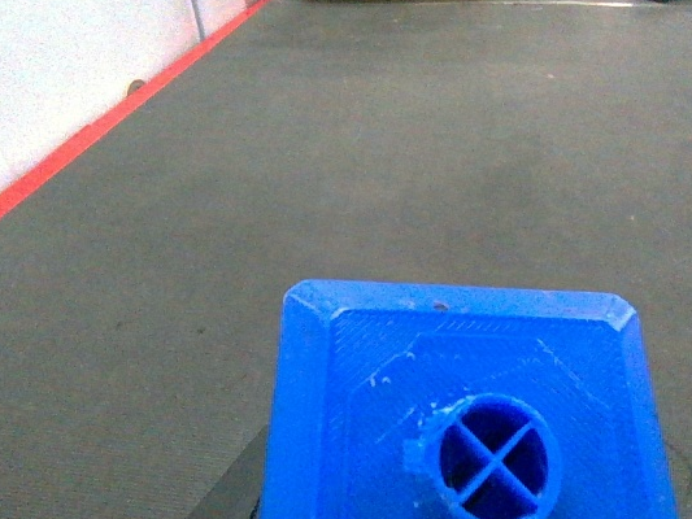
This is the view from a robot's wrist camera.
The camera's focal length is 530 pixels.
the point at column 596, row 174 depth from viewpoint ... 58 cm.
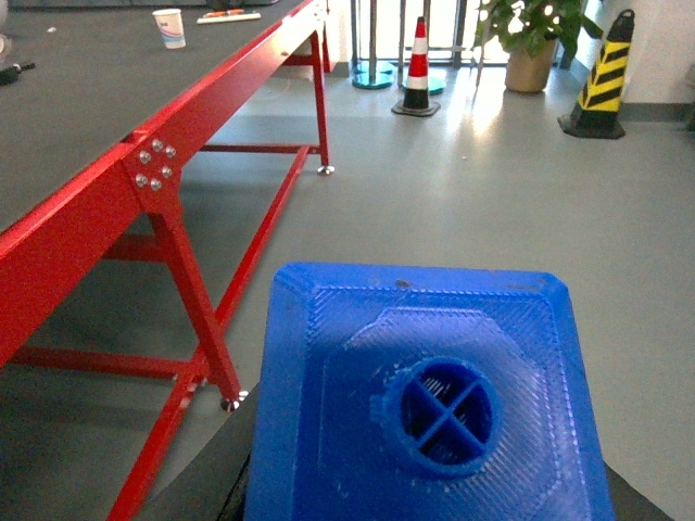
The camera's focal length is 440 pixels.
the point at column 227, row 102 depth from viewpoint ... 104 cm.
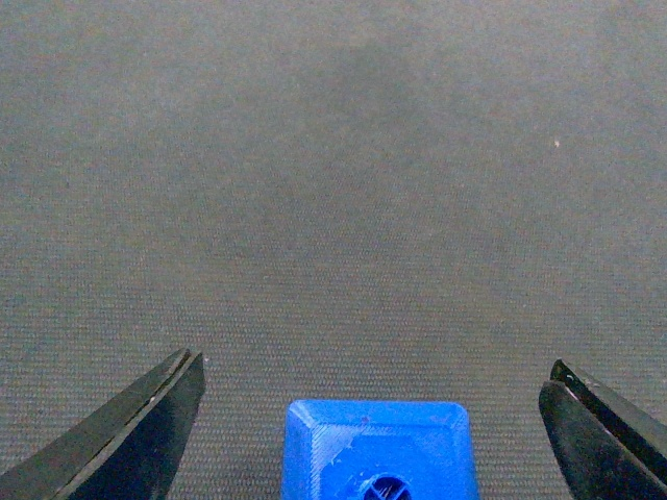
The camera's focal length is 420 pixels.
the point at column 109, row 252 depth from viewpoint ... 20 cm.
